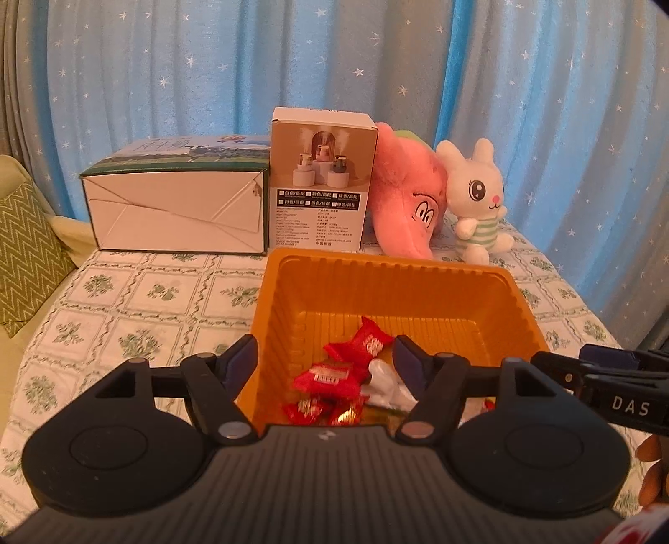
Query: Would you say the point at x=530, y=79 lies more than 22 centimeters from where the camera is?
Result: yep
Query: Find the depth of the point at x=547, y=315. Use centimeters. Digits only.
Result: 37.1
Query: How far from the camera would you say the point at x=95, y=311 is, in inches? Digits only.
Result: 11.8
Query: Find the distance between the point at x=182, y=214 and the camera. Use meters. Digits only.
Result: 0.379
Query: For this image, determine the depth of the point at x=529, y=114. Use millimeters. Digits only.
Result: 541
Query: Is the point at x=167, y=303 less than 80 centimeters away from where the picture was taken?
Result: yep
